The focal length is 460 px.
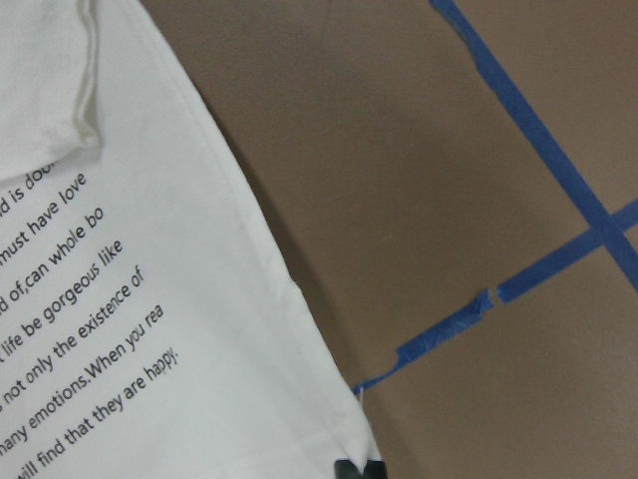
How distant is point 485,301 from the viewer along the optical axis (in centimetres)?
23.2

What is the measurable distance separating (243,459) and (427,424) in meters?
0.097

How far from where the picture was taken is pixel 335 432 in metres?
0.191

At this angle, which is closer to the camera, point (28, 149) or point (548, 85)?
point (548, 85)

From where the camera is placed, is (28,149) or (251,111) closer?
(251,111)

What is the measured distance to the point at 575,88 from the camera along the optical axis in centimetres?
21.9

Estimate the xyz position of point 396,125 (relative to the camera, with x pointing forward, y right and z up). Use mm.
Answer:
(236, 39, 58)

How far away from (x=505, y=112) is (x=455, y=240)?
0.221 ft

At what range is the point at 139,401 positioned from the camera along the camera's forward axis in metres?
0.260

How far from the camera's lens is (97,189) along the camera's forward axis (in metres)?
0.262

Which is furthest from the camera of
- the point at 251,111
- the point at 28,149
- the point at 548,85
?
the point at 28,149

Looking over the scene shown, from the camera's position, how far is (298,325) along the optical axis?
21.2 centimetres

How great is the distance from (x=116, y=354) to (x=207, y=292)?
0.068 meters

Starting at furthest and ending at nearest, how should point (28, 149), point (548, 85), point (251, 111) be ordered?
point (28, 149) → point (251, 111) → point (548, 85)

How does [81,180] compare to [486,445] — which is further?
[81,180]

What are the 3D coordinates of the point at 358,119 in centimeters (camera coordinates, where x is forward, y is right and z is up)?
(23.9, 2.0, 6.2)

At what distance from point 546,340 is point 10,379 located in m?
0.305

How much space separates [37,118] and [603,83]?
0.303m

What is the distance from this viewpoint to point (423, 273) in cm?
23.7

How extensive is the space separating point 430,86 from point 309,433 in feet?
0.585

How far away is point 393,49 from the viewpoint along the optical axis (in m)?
0.234

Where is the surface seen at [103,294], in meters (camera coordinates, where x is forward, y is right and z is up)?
(0.263, -0.124, -0.032)

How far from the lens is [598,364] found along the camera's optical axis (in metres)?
0.224
